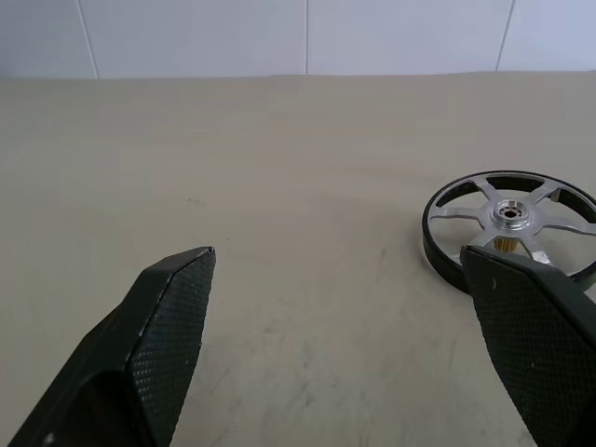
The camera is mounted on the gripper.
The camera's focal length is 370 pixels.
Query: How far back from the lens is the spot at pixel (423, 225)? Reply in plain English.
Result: The depth is 7.7 inches.
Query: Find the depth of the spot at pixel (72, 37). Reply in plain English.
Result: About 20.8 inches.
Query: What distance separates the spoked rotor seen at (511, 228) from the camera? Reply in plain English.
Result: I'd estimate 6.9 inches.
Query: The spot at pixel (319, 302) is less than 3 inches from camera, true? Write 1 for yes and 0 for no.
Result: 0
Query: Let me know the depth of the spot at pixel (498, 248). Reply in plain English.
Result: Roughly 7.3 inches.
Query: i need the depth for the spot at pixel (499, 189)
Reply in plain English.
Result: Approximately 8.2 inches.
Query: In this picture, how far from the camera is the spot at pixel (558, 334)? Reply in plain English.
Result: I'd say 2.5 inches.
